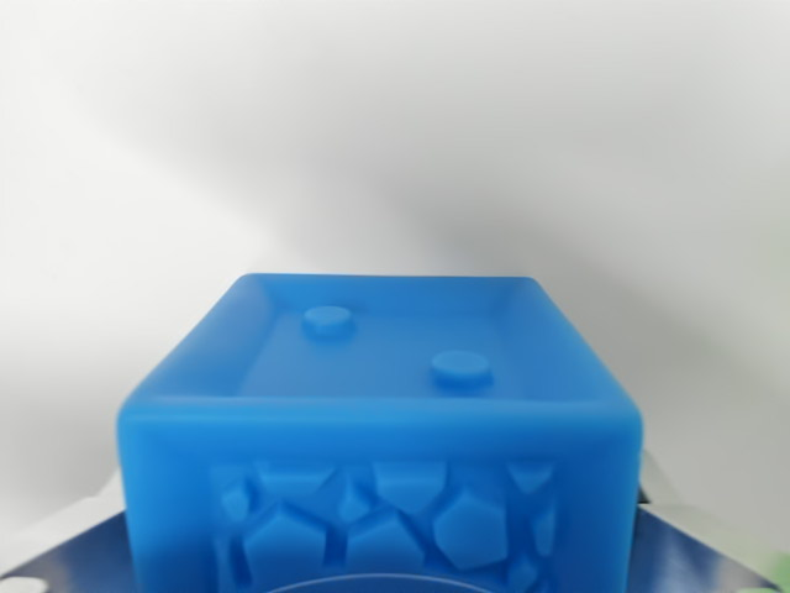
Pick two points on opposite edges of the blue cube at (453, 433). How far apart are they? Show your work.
Real size ≈ 5.7 cm
Edges: (119, 433), (641, 433)
Size in the image = 641 − 119 = 522 px
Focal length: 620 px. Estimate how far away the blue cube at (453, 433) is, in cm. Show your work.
Distance from the camera = focal length × real size ÷ size in the image = 620 × 5.7 ÷ 522 = 6.8 cm
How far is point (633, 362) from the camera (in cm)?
11.6
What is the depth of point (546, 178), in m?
0.106
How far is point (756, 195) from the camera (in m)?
0.107
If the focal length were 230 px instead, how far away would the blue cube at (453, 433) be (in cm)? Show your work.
Distance from the camera = focal length × real size ÷ size in the image = 230 × 5.7 ÷ 522 = 2.5 cm
